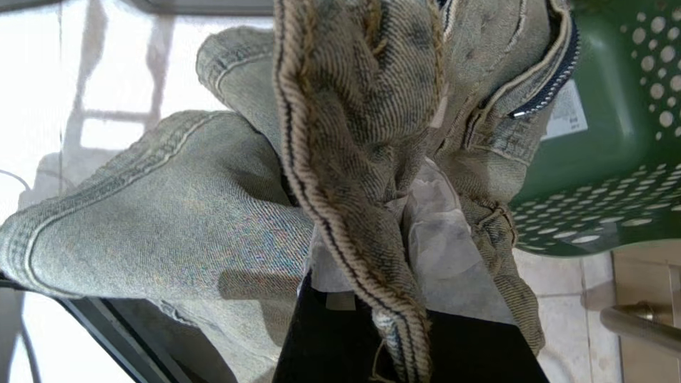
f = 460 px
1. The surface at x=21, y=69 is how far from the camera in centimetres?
59.1 cm.
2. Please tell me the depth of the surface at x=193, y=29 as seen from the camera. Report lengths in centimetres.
59.8 cm.
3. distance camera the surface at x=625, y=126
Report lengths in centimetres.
58.5 cm.
